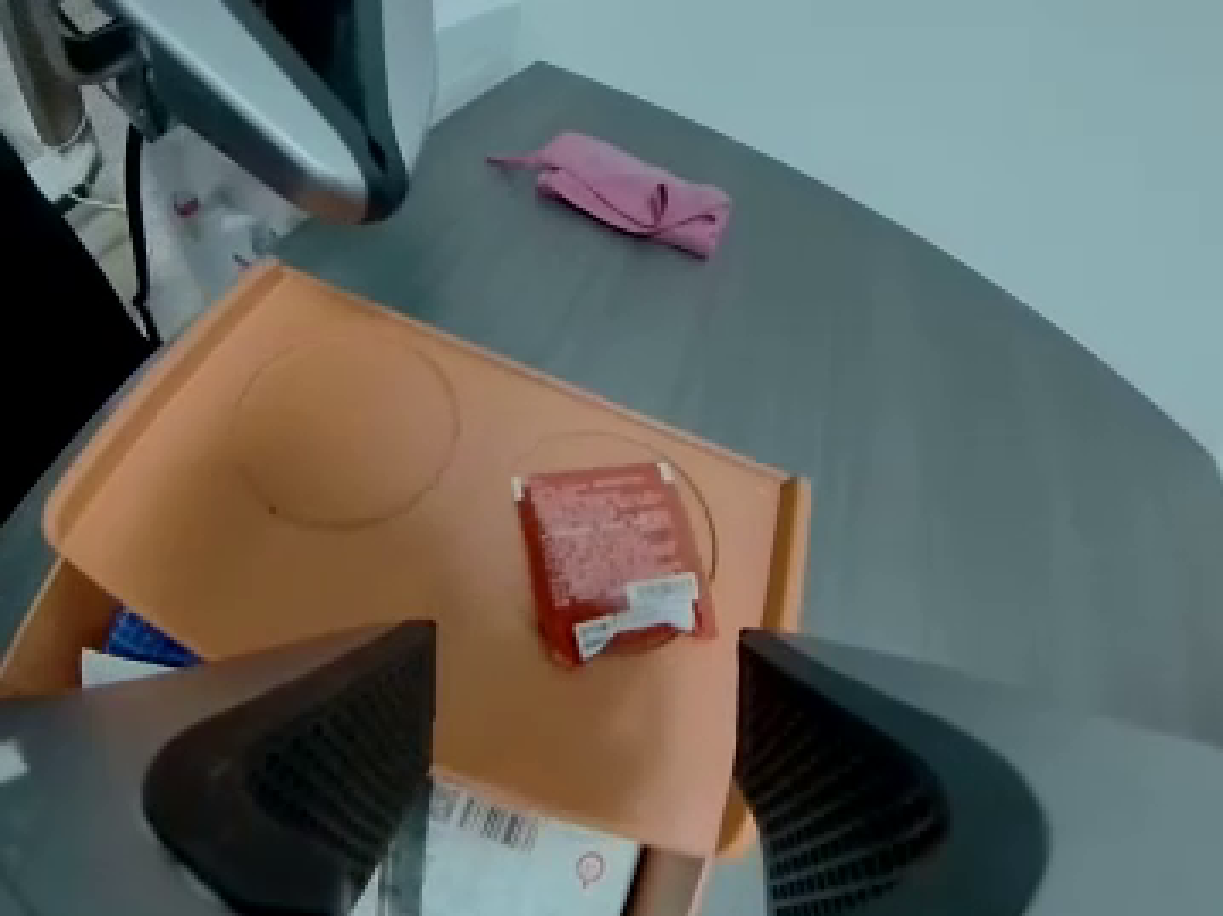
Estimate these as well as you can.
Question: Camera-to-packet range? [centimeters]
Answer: 16.0 centimetres.

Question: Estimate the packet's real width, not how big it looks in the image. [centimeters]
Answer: 5.5 centimetres.

